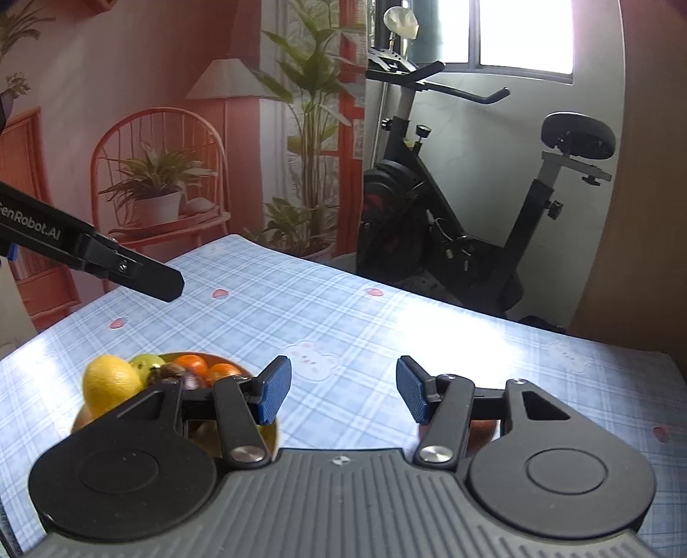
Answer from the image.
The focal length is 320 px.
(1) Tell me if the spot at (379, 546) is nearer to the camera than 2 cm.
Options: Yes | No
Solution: No
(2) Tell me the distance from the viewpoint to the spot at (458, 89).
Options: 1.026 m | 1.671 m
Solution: 1.026 m
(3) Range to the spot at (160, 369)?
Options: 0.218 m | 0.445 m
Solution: 0.218 m
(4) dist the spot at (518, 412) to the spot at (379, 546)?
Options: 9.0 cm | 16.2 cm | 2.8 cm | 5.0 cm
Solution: 5.0 cm
